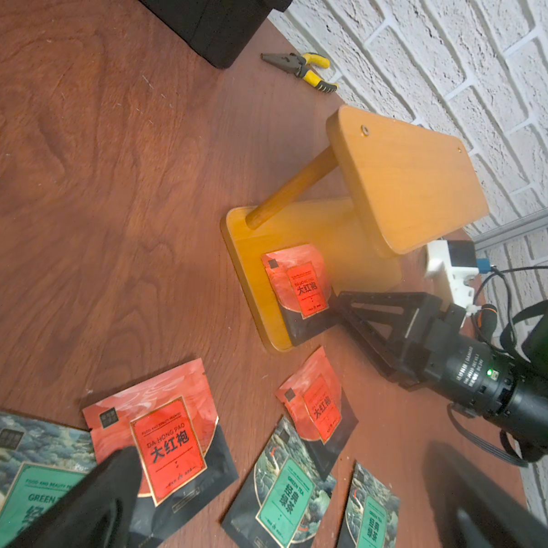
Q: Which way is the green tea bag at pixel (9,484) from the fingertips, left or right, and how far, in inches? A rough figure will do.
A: 5 inches left
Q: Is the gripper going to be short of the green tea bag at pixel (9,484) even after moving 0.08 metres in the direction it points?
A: no
